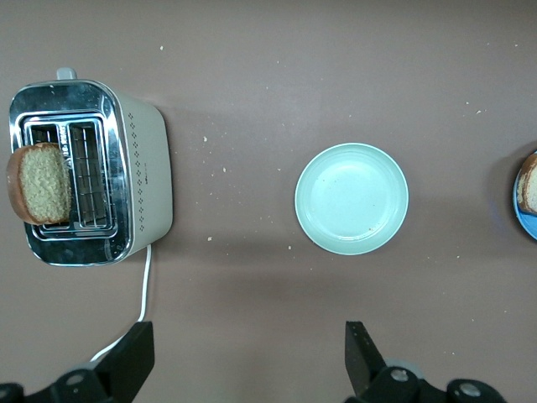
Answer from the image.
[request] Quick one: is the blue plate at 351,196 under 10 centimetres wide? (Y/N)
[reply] N
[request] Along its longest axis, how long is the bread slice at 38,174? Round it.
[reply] 10 centimetres
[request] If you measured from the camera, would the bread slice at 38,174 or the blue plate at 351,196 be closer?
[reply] the bread slice
